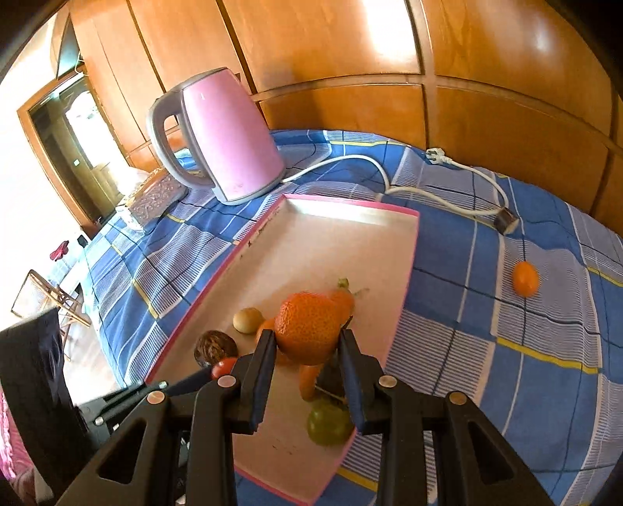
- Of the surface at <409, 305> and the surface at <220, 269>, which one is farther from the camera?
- Of the surface at <220, 269> and the surface at <409, 305>, the more distant from the viewpoint is the surface at <220, 269>.
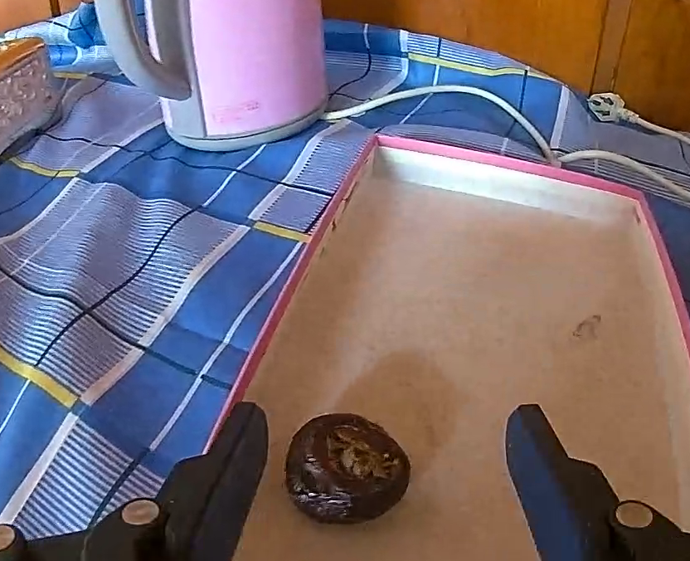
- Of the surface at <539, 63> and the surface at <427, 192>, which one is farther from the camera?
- Of the surface at <427, 192> and the surface at <539, 63>, the more distant from the viewpoint is the surface at <539, 63>.
